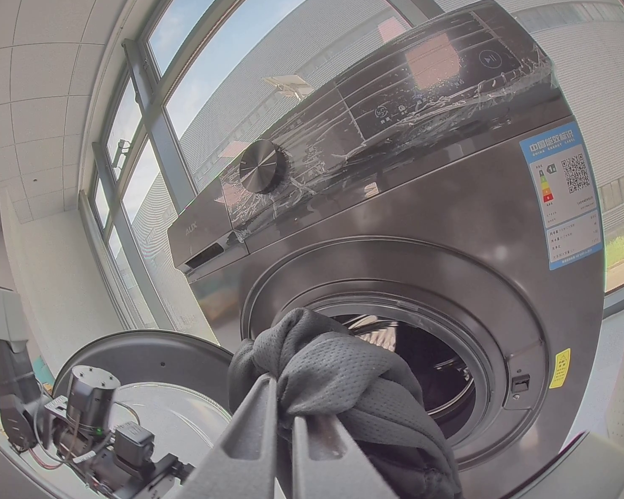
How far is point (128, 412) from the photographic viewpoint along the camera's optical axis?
20.7cm

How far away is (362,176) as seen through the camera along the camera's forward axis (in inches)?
7.55

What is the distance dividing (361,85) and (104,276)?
3.925 metres

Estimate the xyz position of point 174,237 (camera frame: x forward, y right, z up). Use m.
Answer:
(0.366, -0.258, 0.026)

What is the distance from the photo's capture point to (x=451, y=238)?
0.576ft

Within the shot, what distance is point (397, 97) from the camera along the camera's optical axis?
0.514 ft

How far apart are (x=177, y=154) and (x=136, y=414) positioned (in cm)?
151.3

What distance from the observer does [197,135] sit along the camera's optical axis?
1.193m

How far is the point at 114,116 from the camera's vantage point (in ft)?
5.098

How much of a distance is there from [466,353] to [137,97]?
2095 millimetres

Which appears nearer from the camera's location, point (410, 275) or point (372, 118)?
point (372, 118)

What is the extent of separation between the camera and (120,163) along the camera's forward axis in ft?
5.384

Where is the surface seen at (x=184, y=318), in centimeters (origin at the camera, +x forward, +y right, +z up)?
(185.5, -123.8, -67.8)

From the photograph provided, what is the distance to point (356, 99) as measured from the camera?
174 millimetres

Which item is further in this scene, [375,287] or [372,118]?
[375,287]

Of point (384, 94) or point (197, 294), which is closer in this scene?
point (384, 94)

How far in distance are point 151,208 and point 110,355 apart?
6.157ft

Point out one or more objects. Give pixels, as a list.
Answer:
- bunched garment (347,383)
